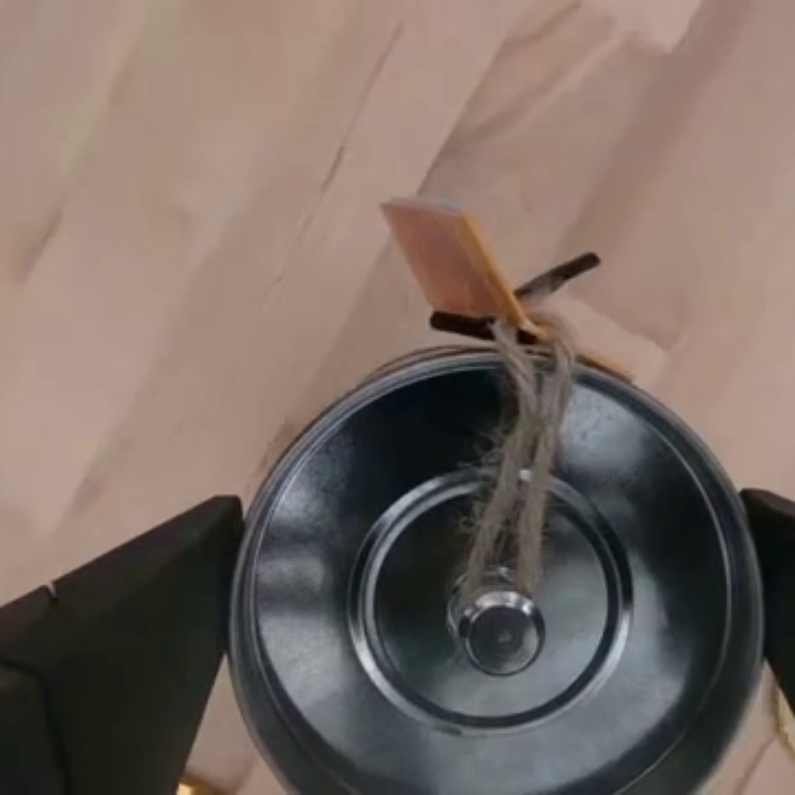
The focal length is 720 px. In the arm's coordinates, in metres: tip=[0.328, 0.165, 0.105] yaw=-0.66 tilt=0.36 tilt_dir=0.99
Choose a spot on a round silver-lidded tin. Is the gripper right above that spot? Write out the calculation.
Round silver-lidded tin: pixel (500, 590)
Spot straight below the gripper: (490, 525)
Offset right in the picture ≈ 0.000 m
Offset up in the picture ≈ -0.005 m
Picture right, in the arm's axes = (cos(yaw), sin(yaw)) = (cos(-0.66), sin(-0.66)) = (0.790, -0.613)
Picture up, in the arm's axes = (-sin(yaw), cos(yaw)) = (0.613, 0.790)
Move = offset right × picture right + offset up × picture up = 0.000 × (0.790, -0.613) + (-0.005) × (0.613, 0.790) = (-0.003, -0.004) m
Target = tip + move = (0.328, 0.165) + (-0.003, -0.004) = (0.325, 0.161) m
Distance to move = √((-0.003)² + (-0.004)²) = 0.005 m
Lined up (within 0.02 m)? 0.005 < 0.02, so yes
